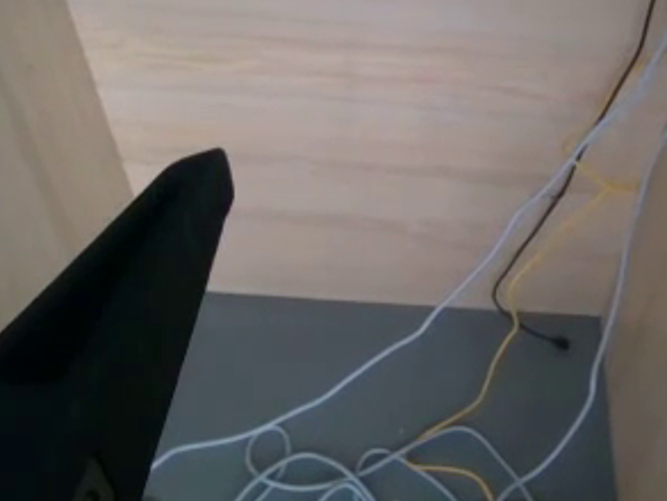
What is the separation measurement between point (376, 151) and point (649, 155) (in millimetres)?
379

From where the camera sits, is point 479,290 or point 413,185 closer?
point 413,185

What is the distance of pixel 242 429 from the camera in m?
1.235

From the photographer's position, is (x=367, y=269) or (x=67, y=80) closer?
(x=67, y=80)

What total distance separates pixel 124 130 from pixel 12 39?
0.265 metres

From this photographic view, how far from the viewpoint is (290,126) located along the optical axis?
1.068 m

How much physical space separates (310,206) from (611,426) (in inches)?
22.73

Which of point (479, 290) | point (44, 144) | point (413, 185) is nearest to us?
point (44, 144)

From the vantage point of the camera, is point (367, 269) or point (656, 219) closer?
point (656, 219)

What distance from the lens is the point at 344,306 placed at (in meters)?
1.339

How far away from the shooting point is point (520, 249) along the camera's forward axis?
116.9cm

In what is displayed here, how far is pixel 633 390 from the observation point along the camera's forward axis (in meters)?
1.035

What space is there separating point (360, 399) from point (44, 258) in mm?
521

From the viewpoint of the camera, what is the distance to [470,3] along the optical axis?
0.875 metres

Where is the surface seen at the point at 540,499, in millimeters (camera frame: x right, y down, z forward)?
(310, 370, 1114)

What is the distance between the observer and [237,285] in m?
1.362

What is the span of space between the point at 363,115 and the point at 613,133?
1.105ft

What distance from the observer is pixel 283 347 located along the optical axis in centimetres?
130.9

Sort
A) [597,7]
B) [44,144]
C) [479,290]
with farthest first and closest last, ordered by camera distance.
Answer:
[479,290] > [44,144] > [597,7]

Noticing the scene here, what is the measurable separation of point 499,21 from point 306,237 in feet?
1.626

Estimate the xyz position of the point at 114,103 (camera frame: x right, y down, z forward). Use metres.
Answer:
(-0.282, -0.196, 1.082)

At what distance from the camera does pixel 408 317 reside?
130.7cm

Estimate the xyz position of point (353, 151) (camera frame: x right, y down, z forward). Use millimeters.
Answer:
(35, -137, 1083)
